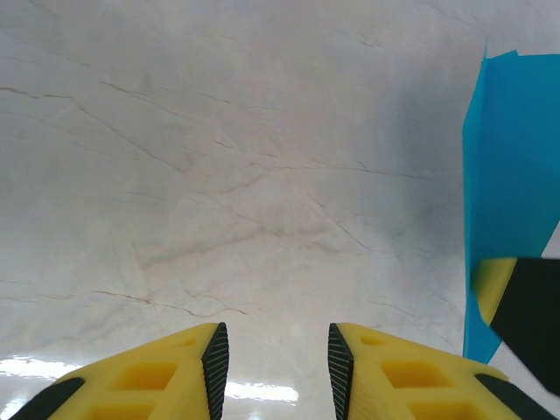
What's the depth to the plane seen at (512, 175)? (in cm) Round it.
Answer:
18 centimetres
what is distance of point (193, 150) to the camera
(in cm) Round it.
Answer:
18 centimetres
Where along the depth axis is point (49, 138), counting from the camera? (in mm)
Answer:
154 millimetres
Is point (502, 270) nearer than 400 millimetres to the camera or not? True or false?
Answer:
true
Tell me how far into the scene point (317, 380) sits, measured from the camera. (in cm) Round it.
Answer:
21 centimetres
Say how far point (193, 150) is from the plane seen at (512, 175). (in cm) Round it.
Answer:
17 centimetres
